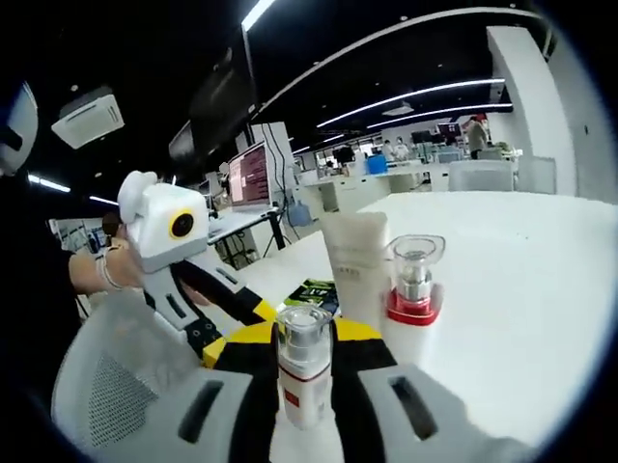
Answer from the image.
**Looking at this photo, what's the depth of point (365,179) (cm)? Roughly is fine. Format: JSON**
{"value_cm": 270}

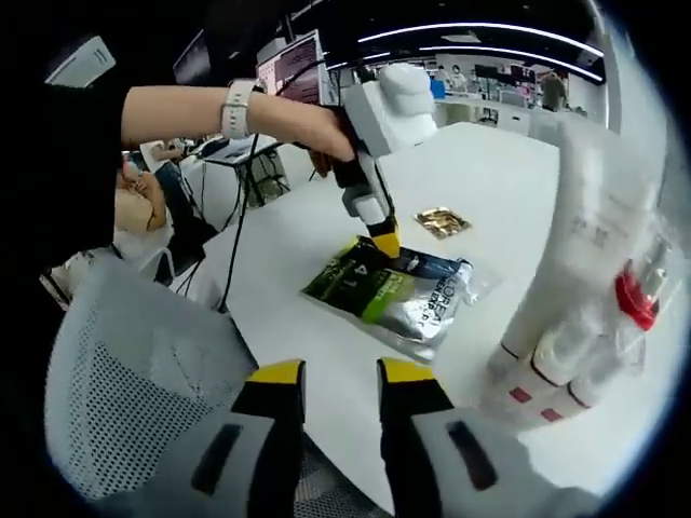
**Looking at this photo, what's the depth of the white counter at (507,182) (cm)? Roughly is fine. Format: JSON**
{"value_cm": 35}

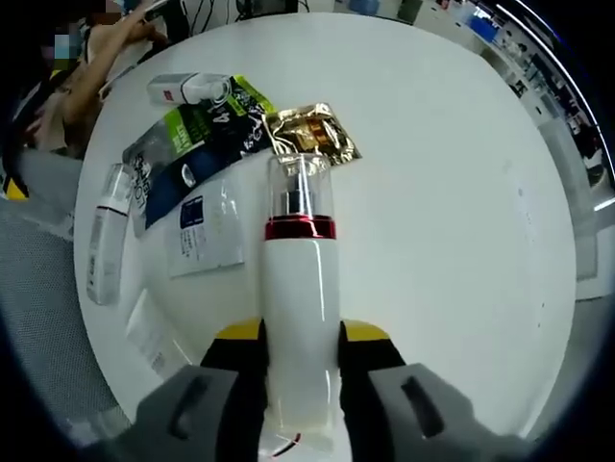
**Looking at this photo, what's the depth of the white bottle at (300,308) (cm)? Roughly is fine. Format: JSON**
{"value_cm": 9}

